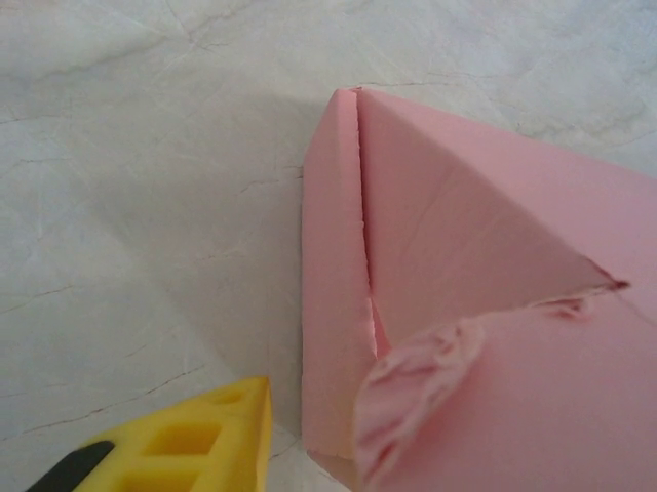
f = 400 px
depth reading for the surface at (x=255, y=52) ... 169 mm
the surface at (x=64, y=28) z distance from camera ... 140 mm
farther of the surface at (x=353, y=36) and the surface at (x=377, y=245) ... the surface at (x=353, y=36)
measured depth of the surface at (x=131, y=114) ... 138 mm
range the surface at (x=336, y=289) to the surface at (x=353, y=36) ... 151 mm
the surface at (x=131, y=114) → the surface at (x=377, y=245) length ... 100 mm
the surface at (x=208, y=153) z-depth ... 144 mm
